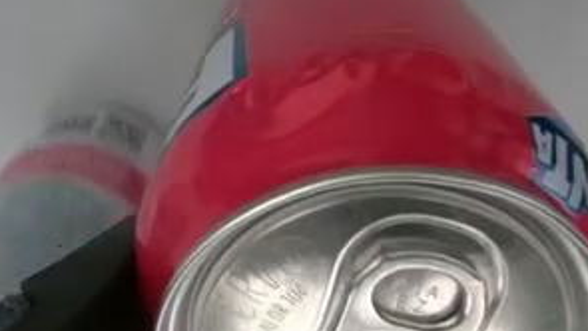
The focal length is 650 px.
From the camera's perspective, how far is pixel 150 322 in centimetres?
8.7

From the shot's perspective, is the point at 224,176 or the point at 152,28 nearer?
the point at 224,176

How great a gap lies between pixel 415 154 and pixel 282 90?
0.057ft

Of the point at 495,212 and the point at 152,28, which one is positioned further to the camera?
the point at 152,28

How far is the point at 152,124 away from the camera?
0.217 m

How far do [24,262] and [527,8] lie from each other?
0.518 feet

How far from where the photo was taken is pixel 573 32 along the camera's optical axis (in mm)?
199

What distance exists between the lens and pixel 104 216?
169 millimetres

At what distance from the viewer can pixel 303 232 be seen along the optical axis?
0.067 meters

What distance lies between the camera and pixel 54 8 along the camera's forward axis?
0.656ft

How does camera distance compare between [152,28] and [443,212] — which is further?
[152,28]

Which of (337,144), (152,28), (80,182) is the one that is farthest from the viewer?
(152,28)

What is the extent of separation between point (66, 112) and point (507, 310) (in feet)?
0.577

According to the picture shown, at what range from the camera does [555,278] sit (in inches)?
2.80

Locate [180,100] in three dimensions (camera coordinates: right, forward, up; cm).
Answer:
(-3.8, 21.5, 2.2)

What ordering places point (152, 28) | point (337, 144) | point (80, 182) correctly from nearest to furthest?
point (337, 144) < point (80, 182) < point (152, 28)

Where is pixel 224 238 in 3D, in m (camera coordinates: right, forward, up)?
(-0.007, 0.067, -0.007)

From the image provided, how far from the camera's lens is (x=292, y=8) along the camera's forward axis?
0.097 metres

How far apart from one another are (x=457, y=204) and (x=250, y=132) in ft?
0.076

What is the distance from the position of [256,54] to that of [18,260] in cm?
9.1

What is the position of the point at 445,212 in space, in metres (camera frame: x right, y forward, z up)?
(0.016, 0.067, -0.005)

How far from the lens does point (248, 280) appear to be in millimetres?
71
